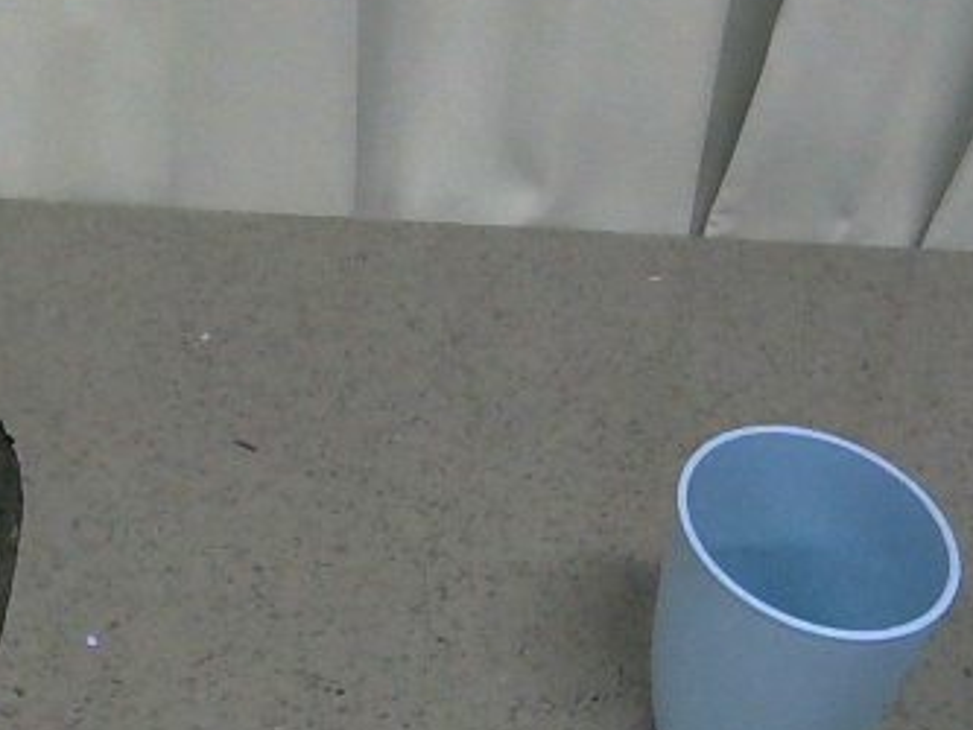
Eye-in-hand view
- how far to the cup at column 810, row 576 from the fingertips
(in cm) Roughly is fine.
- About 32 centimeters straight-line.
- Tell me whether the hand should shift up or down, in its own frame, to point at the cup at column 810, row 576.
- Move down.
